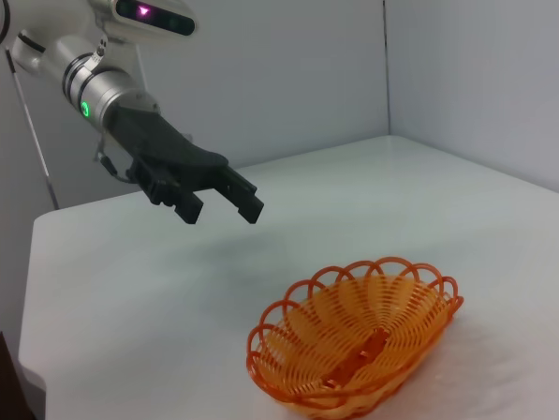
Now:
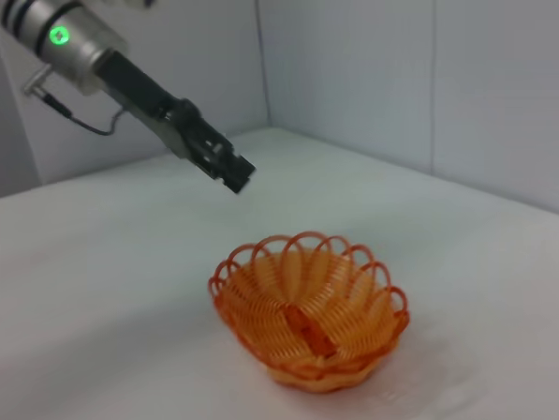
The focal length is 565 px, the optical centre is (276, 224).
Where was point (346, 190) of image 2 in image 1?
[474, 208]
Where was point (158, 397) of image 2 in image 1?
[282, 414]
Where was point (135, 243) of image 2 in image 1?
[254, 249]
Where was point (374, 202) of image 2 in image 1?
[505, 224]
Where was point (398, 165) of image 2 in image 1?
[532, 183]
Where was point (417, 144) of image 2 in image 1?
[556, 162]
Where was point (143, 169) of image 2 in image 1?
[260, 173]
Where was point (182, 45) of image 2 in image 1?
[306, 52]
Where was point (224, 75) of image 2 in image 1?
[345, 82]
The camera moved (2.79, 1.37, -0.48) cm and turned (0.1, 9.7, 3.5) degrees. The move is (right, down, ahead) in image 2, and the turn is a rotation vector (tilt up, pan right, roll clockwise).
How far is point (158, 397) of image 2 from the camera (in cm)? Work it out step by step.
Match in image 1: (282, 414)
Lens distortion: small
With the camera's turn undone = (282, 414) rotated by (-0.1, -9.7, -3.5) degrees = (197, 419)
Parallax in x = 197 - 158 = 39 px
Pixels from centre = 197 - 276 = -79 px
Depth = (focal length * move right - pixels from centre * move ahead) / parallax = (565 * 2.79 - (-79) * (-0.48)) / 39 = (1576.35 - 37.92) / 39 = 1538.43 / 39 = 39.4 cm
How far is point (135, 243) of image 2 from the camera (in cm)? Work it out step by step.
Match in image 1: (254, 249)
Lens distortion: small
With the camera's turn undone = (254, 249) rotated by (-0.1, -9.7, -3.5) degrees = (158, 255)
Parallax in x = 158 - 135 = 23 px
Pixels from centre = 158 - 276 = -118 px
Depth = (focal length * move right - pixels from centre * move ahead) / parallax = (565 * 2.79 - (-118) * (-0.48)) / 23 = (1576.35 - 56.64) / 23 = 1519.71 / 23 = 66.1 cm
